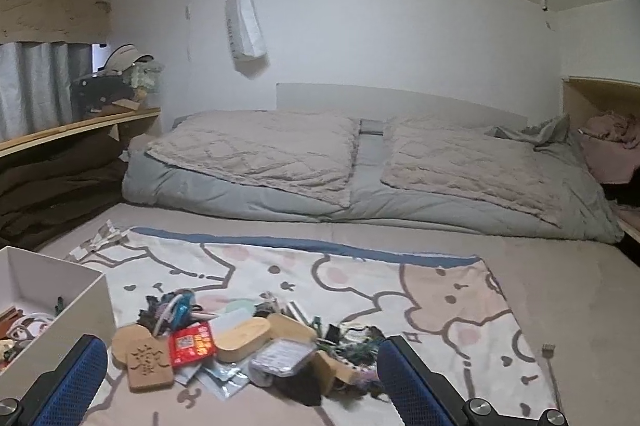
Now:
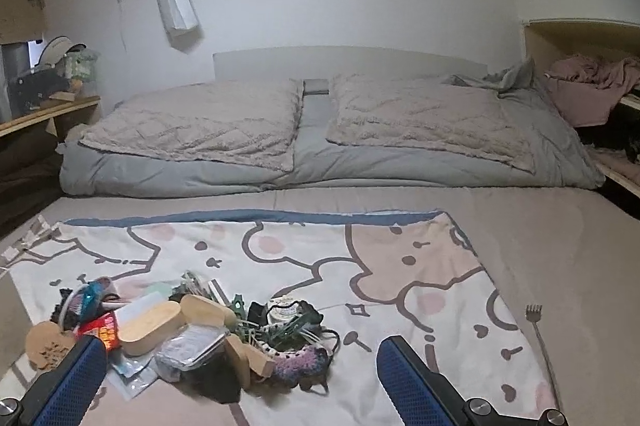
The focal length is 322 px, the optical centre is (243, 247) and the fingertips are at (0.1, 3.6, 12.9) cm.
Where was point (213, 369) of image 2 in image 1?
[300, 377]
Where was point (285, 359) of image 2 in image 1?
[360, 372]
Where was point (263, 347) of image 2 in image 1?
[343, 361]
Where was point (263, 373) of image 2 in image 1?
[349, 382]
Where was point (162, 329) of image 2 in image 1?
[255, 341]
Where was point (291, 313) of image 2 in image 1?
[361, 336]
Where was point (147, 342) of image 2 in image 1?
[241, 351]
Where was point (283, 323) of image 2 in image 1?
[356, 343]
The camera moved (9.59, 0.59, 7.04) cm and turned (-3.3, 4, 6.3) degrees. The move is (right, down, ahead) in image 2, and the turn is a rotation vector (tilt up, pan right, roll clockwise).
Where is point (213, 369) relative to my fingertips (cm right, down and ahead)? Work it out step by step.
Same point in image 1: (300, 377)
Lens distortion: too large to triangulate
Estimated depth ≈ 31.6 cm
Right of the camera ≈ -3.1 cm
Down from the camera ≈ 12.7 cm
Offset = (right, down, depth) - fingertips = (-3.1, 12.7, 31.6) - (0.1, 3.6, 12.9) = (-3.2, 9.1, 18.7) cm
Between the fingers? no
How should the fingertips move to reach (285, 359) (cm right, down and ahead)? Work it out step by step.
Same point in image 1: (360, 372)
Lens distortion: too large to triangulate
Estimated depth ≈ 32.0 cm
Right of the camera ≈ 4.3 cm
Down from the camera ≈ 11.8 cm
Offset = (right, down, depth) - fingertips = (4.3, 11.8, 32.0) - (0.1, 3.6, 12.9) = (4.2, 8.2, 19.1) cm
Between the fingers? no
